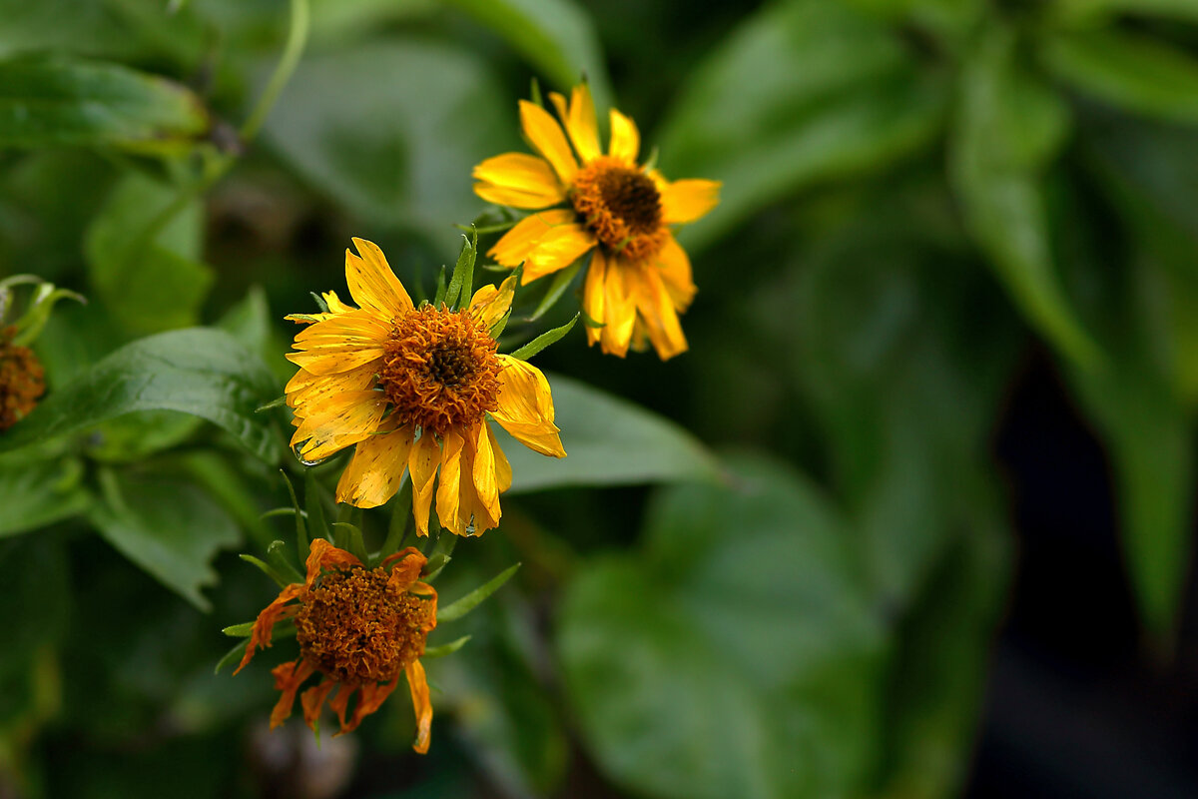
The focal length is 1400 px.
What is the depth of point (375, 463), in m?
0.192
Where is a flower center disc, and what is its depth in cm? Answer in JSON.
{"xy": [361, 625], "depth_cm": 18.7}
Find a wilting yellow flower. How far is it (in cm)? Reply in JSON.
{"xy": [415, 397], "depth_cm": 19.4}
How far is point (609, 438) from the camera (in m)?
0.245
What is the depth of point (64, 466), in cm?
23.8
